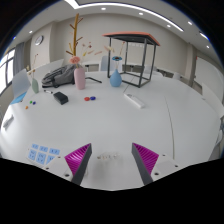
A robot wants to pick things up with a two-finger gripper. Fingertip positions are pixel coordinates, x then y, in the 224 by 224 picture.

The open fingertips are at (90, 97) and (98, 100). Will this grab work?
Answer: No

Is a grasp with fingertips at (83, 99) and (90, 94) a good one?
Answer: No

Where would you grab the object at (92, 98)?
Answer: [[89, 101], [96, 96]]

